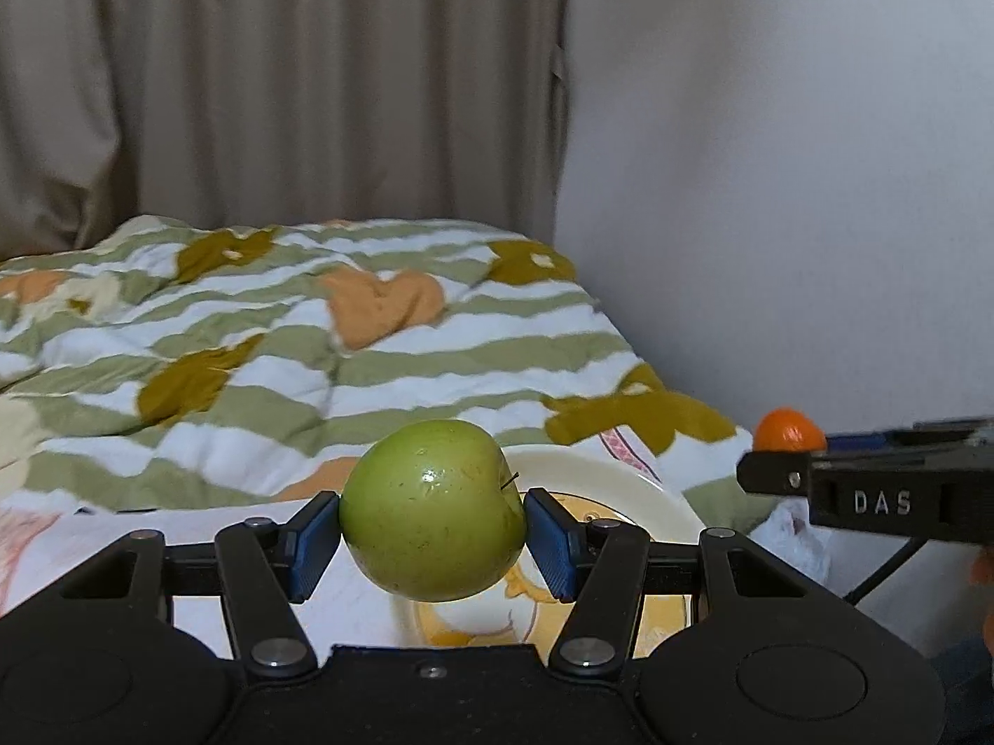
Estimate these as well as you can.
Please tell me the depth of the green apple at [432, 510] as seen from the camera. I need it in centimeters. 12.8 centimeters
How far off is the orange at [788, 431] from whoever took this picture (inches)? 7.3 inches
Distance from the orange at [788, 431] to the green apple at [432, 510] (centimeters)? 16.1 centimeters
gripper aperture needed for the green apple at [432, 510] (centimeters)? 4.8 centimeters
